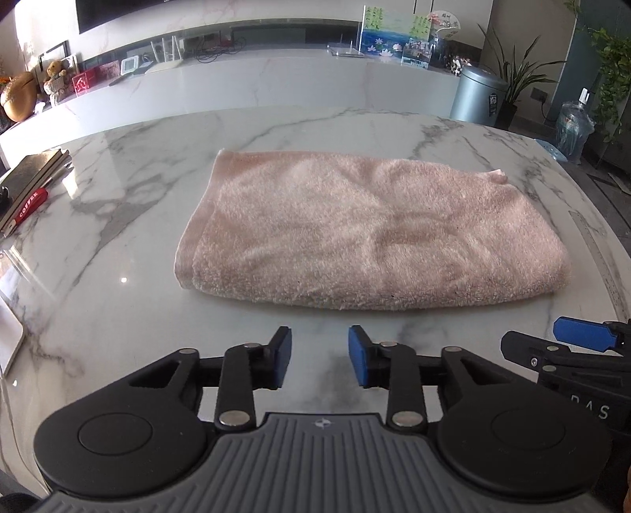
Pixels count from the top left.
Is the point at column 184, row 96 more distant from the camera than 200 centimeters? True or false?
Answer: False.
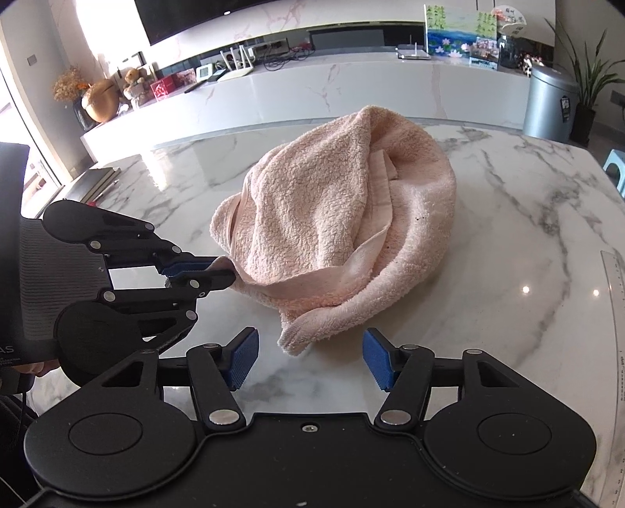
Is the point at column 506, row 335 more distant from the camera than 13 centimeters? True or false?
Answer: True.
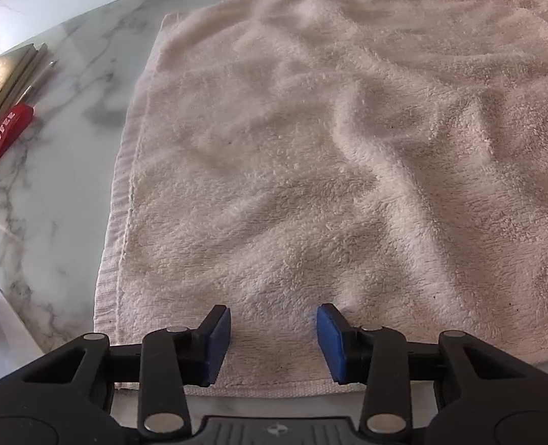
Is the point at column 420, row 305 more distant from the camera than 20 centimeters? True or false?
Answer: False.
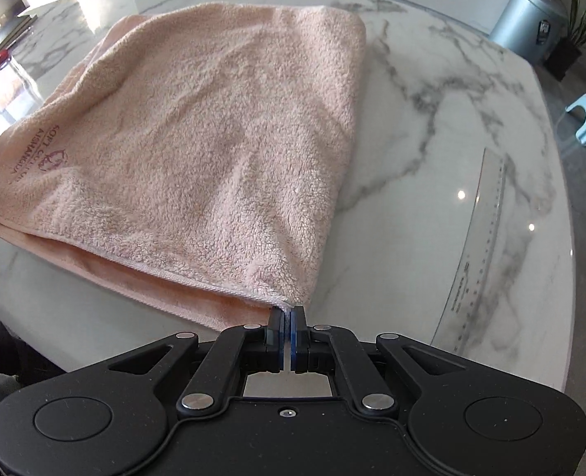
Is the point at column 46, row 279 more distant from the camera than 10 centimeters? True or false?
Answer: True.
